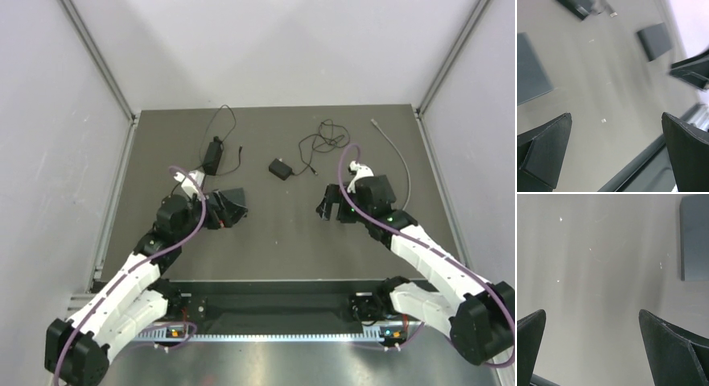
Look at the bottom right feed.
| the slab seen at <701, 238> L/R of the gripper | Right. |
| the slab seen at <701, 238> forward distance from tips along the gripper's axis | 0.084m. |
